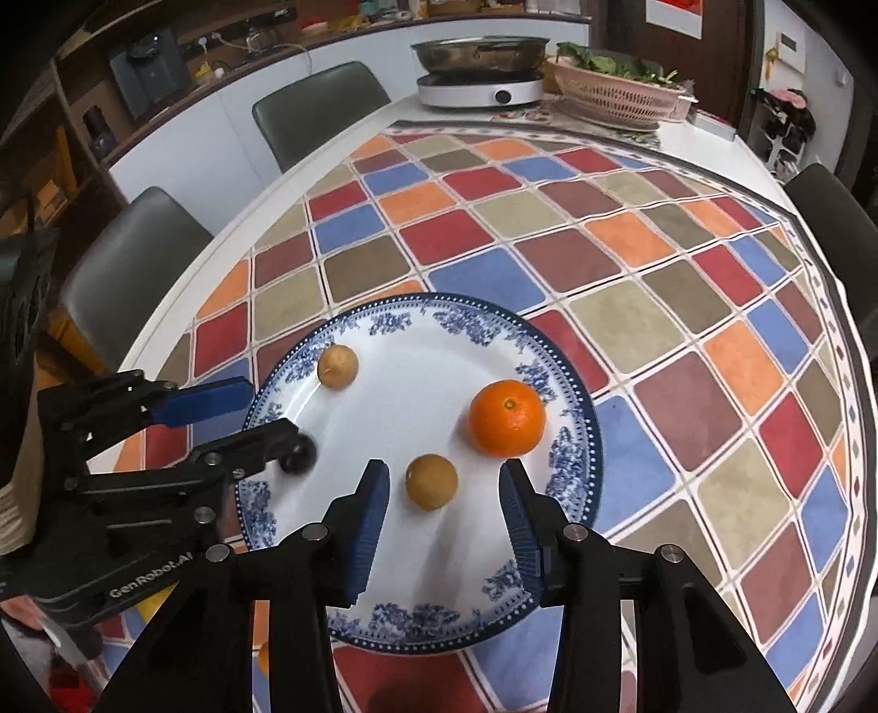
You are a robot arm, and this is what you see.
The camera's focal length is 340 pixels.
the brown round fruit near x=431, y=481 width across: 2.6 cm
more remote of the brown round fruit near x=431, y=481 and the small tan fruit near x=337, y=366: the small tan fruit
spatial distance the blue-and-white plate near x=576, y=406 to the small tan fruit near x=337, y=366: 14.2 cm
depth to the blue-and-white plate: 17.6 cm
